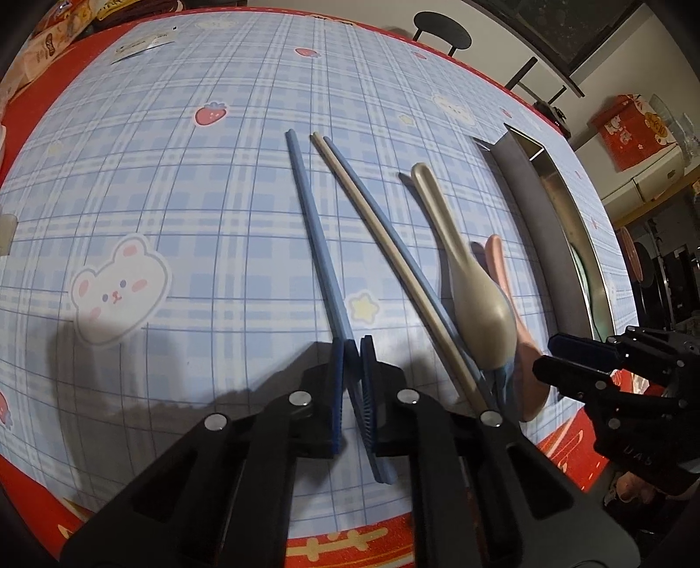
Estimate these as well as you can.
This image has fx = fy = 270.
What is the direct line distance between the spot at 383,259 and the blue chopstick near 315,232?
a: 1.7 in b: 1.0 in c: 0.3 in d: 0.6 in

a

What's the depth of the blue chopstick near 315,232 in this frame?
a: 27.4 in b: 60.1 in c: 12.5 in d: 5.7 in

d

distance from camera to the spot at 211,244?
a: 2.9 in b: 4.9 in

b

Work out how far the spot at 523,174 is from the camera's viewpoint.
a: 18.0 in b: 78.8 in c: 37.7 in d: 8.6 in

d

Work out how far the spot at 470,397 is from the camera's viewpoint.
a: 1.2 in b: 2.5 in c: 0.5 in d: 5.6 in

d

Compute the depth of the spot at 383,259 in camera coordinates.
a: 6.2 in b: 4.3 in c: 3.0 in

a

